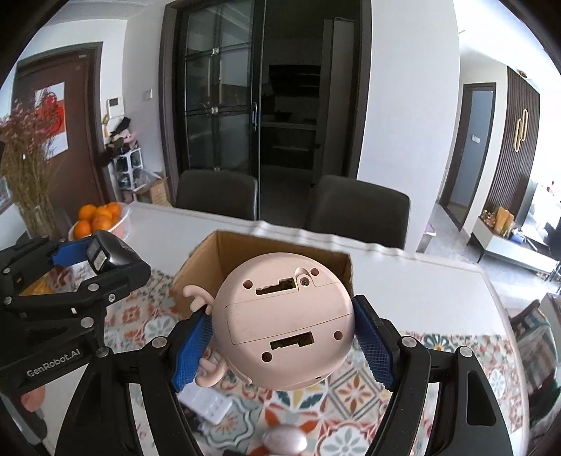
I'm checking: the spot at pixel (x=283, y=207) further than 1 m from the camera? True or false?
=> True.
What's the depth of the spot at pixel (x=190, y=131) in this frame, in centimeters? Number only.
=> 151.5
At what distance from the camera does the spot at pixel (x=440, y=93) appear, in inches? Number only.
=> 32.0
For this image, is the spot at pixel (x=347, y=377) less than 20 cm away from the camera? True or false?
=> False.
